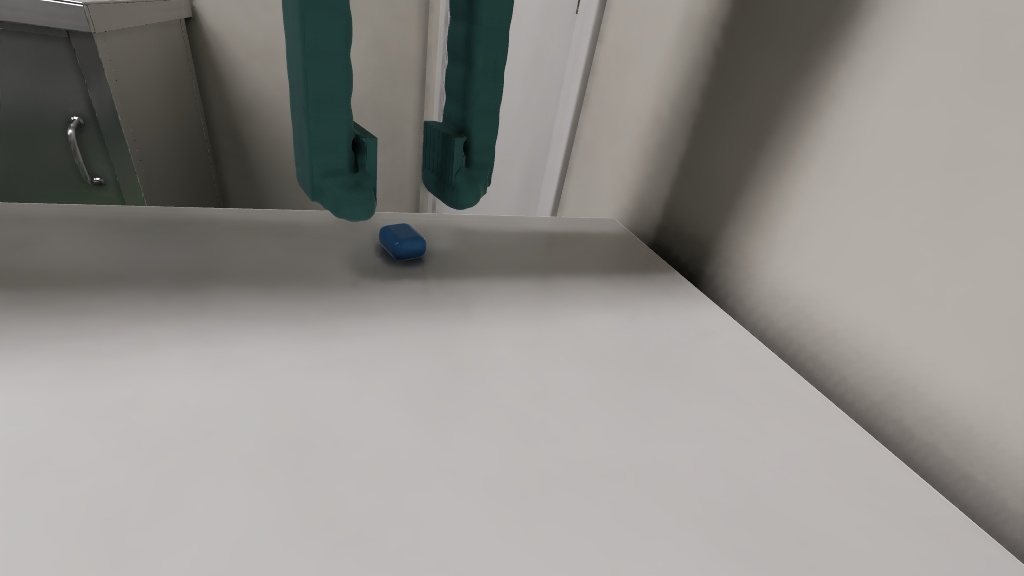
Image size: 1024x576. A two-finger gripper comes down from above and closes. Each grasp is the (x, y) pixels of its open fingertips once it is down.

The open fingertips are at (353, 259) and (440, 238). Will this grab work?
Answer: Yes

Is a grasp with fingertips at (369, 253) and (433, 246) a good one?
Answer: Yes

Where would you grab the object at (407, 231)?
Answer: [[368, 255], [429, 242]]

